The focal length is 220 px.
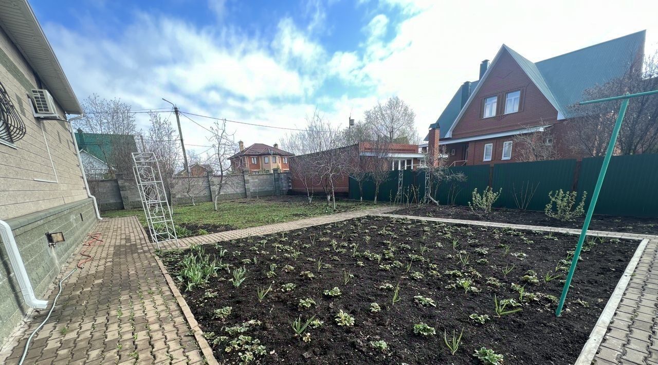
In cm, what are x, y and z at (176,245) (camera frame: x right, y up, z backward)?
(-347, -145, -506)

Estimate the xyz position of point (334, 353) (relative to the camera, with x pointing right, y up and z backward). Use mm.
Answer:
(49, -1414, -1836)

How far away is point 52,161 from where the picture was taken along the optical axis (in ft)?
16.4

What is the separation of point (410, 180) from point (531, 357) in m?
9.14

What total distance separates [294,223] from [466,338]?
5551 millimetres

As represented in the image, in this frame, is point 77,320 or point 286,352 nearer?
point 286,352

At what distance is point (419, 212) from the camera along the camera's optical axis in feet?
26.9

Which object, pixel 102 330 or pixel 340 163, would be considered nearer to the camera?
pixel 102 330

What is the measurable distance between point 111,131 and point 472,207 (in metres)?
21.1

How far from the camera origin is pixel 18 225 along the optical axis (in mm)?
2539

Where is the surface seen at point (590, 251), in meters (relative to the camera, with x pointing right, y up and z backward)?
(4.51, -1.19, -3.82)

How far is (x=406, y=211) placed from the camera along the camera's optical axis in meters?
8.45

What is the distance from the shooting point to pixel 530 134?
12180mm

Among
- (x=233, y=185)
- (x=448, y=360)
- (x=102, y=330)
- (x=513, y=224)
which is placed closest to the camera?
(x=448, y=360)

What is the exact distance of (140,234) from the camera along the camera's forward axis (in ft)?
21.1

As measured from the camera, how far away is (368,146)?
12250 millimetres

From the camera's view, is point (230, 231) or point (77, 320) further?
point (230, 231)

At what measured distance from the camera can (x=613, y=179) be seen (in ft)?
20.0

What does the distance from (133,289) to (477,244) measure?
5.79 m

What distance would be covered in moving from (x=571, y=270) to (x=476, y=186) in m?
7.62

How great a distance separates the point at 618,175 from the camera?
6035mm

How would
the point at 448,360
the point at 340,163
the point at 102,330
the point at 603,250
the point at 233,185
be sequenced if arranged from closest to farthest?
the point at 448,360
the point at 102,330
the point at 603,250
the point at 340,163
the point at 233,185

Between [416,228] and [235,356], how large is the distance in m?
5.02
